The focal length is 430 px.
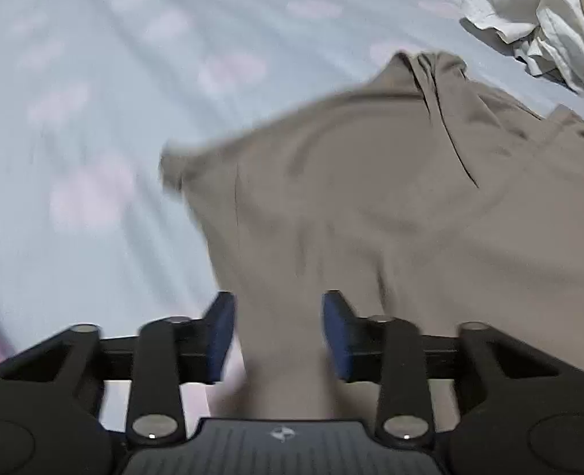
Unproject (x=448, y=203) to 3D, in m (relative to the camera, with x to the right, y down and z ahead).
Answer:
(0.108, -0.022, 0.281)

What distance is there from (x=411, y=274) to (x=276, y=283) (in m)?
0.079

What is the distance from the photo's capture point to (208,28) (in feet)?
1.461

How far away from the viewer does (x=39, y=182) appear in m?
0.300

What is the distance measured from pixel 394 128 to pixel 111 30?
374 millimetres

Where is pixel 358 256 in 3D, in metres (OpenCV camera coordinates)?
(0.039, 0.012, 0.252)

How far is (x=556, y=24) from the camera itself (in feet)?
1.171

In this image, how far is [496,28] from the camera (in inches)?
16.48

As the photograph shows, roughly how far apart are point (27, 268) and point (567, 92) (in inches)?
21.25

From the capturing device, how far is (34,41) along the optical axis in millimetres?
461

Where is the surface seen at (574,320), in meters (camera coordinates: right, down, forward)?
(0.171, 0.054, 0.216)

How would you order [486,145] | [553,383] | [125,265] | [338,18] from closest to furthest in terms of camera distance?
[553,383], [125,265], [486,145], [338,18]

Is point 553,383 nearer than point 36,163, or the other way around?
point 553,383

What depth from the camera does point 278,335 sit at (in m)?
0.219

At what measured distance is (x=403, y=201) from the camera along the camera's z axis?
28.2 centimetres

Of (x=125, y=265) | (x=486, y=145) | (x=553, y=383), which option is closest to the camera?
(x=553, y=383)

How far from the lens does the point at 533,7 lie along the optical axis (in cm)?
38.4

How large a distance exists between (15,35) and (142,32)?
0.784 feet

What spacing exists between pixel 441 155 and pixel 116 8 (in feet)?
1.571

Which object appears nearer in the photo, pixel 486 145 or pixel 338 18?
pixel 486 145

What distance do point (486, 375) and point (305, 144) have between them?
0.852 ft

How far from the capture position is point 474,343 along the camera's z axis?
91 millimetres

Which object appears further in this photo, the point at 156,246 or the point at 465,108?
the point at 465,108
